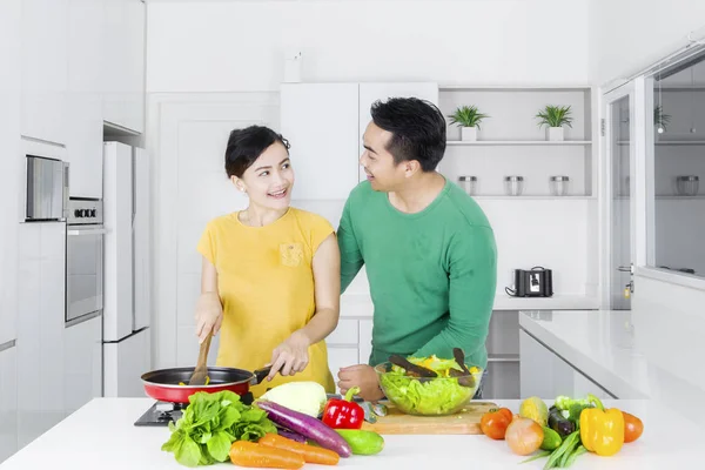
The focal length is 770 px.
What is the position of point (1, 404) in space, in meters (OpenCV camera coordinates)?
(-1.41, 0.68, 3.09)

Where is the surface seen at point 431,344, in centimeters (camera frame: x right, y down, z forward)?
(22, 31, 218)

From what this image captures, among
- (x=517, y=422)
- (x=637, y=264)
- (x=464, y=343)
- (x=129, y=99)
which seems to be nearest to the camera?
(x=517, y=422)

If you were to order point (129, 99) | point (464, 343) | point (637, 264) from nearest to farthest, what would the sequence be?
point (464, 343) → point (637, 264) → point (129, 99)

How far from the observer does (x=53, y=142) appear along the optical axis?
11.8 feet

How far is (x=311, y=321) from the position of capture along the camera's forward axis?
2244 mm

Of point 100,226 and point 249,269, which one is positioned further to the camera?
point 100,226

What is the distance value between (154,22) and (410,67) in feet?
5.58

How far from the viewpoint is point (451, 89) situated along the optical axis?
505 cm

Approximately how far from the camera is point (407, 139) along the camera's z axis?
2232 millimetres

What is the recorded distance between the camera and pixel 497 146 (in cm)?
509

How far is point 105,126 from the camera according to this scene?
448cm

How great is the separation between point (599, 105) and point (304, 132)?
185cm

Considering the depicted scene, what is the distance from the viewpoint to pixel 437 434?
1.72m

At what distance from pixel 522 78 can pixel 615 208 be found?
105cm

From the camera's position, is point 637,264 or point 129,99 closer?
point 637,264

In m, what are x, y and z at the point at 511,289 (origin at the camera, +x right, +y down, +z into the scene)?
(1.04, 0.36, 5.02)

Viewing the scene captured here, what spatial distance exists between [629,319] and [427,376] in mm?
2498

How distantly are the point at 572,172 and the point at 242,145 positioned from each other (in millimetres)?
3374

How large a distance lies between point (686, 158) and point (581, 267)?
1.74 metres

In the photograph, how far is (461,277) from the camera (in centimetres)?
221

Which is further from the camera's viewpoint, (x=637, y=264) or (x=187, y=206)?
(x=187, y=206)

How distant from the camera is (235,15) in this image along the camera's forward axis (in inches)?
198
